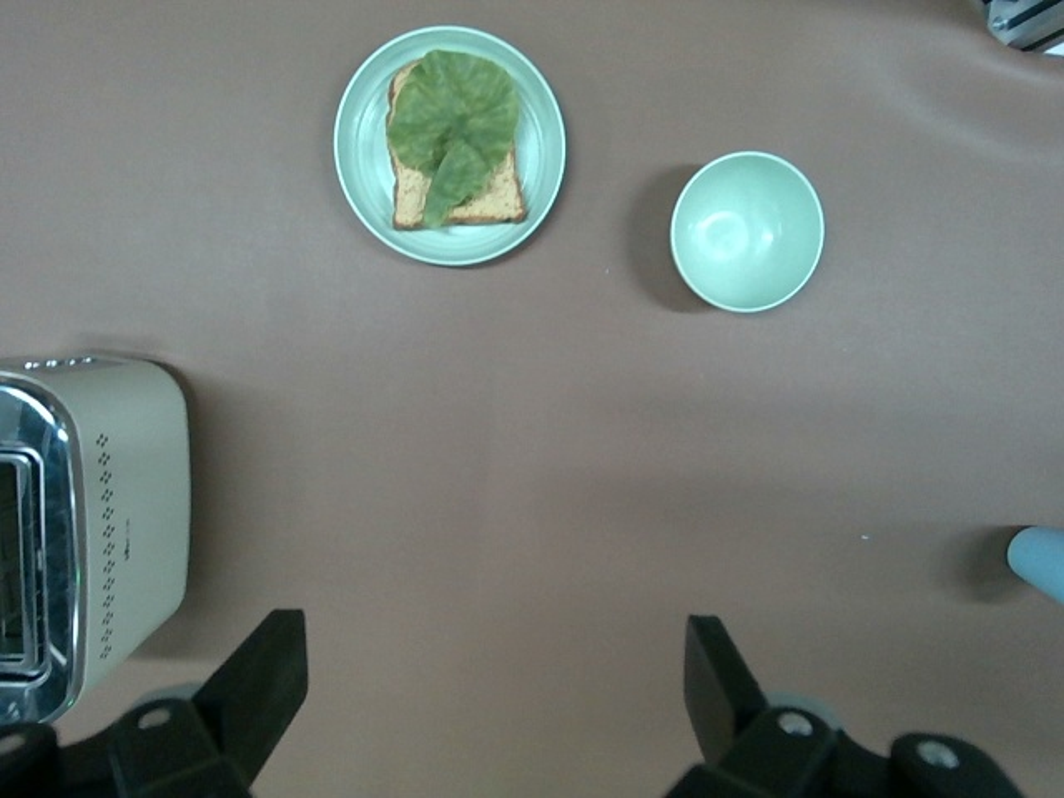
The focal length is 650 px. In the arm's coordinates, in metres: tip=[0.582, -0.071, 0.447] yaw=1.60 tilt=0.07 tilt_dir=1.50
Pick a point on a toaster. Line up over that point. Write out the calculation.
Toaster: pixel (93, 424)
Spot straight below the gripper: (494, 427)
Gap right in the image: about -0.277 m
Gap up in the image: about 0.029 m
Image right, in the arm's axes = (cos(yaw), sin(yaw)) = (cos(1.60), sin(1.60)) = (-0.029, 1.000)
Image up, in the arm's axes = (-sin(yaw), cos(yaw)) = (-1.000, -0.029)
Move = gap right * image right + gap up * image up = -0.277 * (-0.029, 1.000) + 0.029 * (-1.000, -0.029) = (-0.021, -0.278) m
Goal = tip + move = (0.582, -0.071) + (-0.021, -0.278) = (0.561, -0.349) m
Length of the move = sqrt((-0.021)^2 + (-0.278)^2) = 0.279 m
Already lined up (within 0.02 m)? 0.279 >= 0.02, so no
